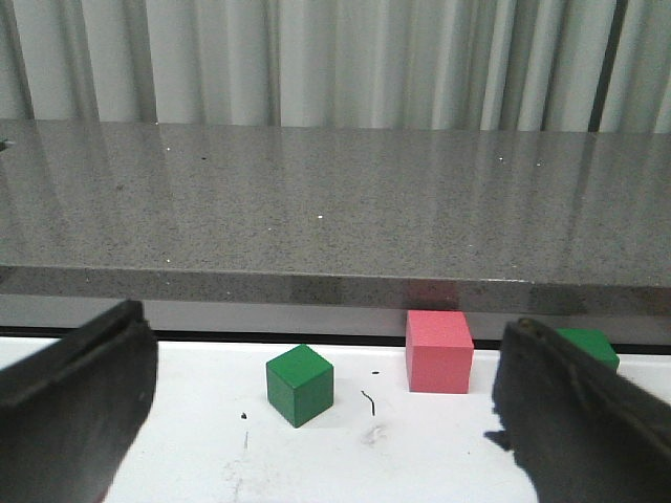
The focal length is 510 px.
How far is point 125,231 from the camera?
65.0 cm

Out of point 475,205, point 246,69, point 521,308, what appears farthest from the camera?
point 246,69

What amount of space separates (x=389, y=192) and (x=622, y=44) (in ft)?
2.12

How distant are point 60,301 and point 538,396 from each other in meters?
0.62

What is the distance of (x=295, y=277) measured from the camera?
0.56 metres

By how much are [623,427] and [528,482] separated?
17.02 inches

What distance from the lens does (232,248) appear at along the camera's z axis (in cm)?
61.1

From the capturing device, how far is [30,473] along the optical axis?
68mm

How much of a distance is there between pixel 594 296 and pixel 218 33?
877 millimetres

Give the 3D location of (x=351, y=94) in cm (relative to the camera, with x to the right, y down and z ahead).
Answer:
(3.4, -29.4, 113.5)

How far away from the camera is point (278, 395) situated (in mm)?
495

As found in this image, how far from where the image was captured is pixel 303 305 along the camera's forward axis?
1.907ft

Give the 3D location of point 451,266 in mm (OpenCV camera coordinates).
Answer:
(129, 43, 579)

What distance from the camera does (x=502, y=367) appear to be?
0.10 m

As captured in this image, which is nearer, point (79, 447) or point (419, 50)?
point (79, 447)

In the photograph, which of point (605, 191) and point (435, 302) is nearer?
point (435, 302)

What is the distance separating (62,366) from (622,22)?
122.7cm

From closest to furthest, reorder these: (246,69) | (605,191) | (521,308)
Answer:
(521,308) < (605,191) < (246,69)

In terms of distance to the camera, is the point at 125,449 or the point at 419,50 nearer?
the point at 125,449

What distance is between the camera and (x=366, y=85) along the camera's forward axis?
1116 millimetres

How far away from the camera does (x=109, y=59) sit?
1.09 m

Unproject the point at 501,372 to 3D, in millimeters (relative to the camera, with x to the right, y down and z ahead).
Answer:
(32, 28, 101)
